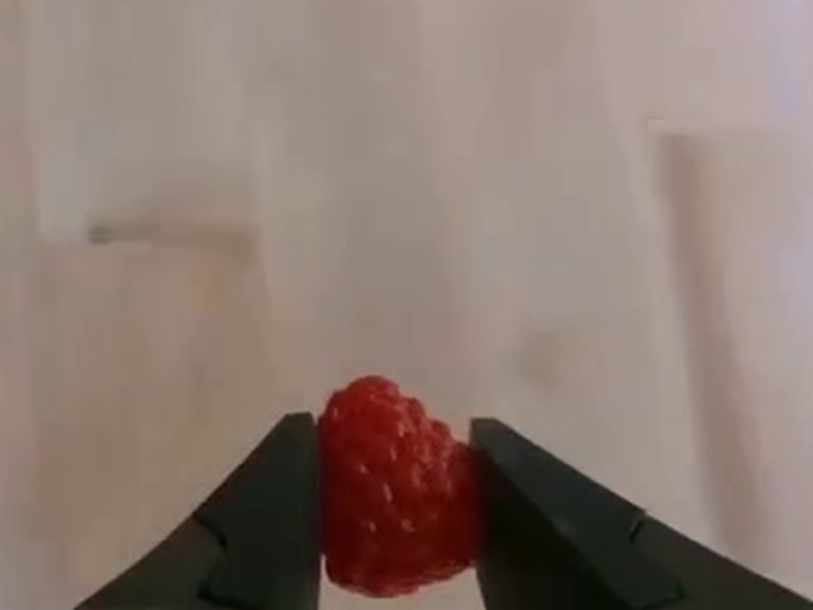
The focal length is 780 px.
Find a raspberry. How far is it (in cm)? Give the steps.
Position in the image: (398, 467)
Endpoints: (396, 385), (404, 593)
Apparent span = √((404 - 396)² + (593 - 385)²) = 208 px
Physical span ≈ 2.6 cm
Distance from the camera = focal length · physical span / apparent span = 780 · 2.6 / 208 = 9.8 cm
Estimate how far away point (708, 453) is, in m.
0.157
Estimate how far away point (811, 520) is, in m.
0.157
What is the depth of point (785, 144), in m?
0.166
